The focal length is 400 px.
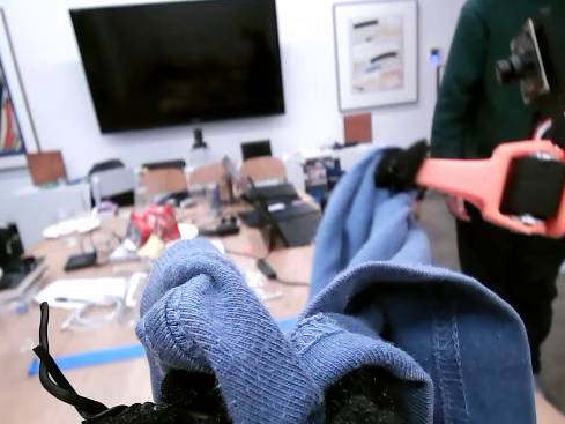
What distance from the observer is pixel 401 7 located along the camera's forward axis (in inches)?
133.14

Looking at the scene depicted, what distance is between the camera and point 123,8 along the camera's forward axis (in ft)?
10.249

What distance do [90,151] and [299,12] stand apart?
7.050 feet

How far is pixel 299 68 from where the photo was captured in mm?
3492

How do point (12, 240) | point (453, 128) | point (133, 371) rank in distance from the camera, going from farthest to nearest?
point (12, 240) > point (453, 128) > point (133, 371)

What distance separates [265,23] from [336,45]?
64.2 centimetres

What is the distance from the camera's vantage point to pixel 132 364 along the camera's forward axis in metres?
0.715

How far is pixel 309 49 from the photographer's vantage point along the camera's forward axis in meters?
3.443

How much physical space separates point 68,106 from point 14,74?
1.441ft

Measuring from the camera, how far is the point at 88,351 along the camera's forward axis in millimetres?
775

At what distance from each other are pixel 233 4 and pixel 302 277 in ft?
9.479

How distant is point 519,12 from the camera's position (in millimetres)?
920

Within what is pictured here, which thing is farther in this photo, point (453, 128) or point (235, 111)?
point (235, 111)

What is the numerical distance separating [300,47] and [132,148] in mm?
1714

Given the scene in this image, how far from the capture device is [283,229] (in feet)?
4.121

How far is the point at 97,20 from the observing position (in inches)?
123.34

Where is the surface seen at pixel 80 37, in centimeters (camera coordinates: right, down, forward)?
(-155.7, -134.6, 316.4)

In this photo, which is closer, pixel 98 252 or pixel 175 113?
pixel 98 252

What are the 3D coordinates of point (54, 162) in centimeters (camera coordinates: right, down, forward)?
(-188.6, -41.1, 339.9)

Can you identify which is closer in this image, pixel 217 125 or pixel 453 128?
pixel 453 128

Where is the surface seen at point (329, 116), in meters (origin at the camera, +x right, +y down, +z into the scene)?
(0.438, -0.881, 3.659)

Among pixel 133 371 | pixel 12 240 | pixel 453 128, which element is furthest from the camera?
pixel 12 240

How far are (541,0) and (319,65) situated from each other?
272.5 cm
